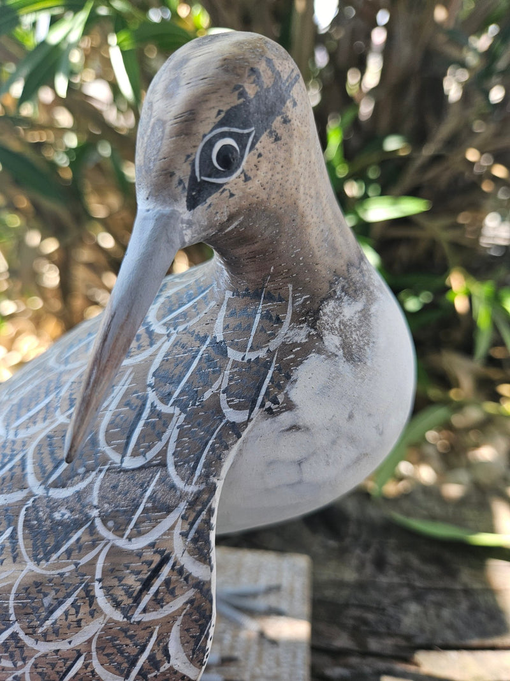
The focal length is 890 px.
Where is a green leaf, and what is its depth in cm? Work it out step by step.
Pixel: (411, 438)
Edges: (375, 493), (442, 404)
Span in the image = sqrt((442 - 375)**2 + (493 - 404)**2) = 111 px
True span ~ 4.0 cm
Depth = focal length * true span / span in the image = 890 * 4.0 / 111 = 32.1 cm
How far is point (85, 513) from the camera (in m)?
0.140
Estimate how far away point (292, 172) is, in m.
0.139
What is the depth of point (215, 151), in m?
0.129
